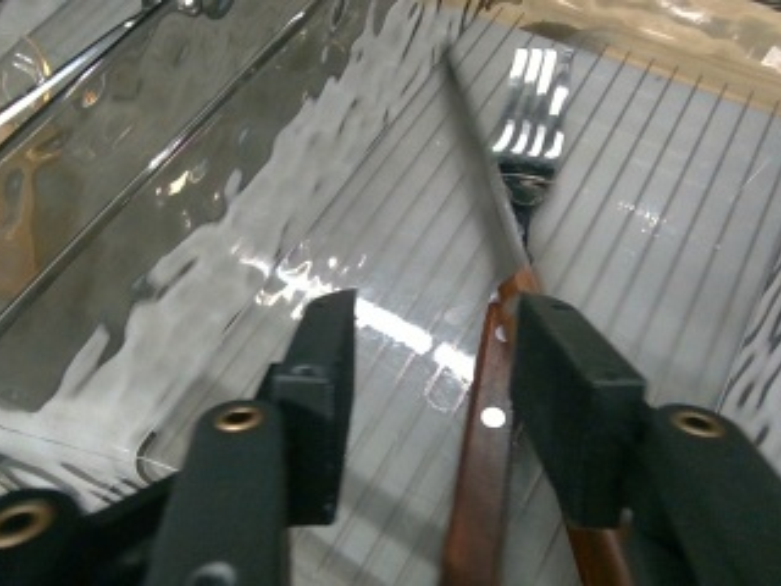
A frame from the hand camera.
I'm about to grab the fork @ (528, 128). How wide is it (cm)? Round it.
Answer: 3 cm
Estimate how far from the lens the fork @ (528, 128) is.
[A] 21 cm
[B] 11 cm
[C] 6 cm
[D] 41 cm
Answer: A
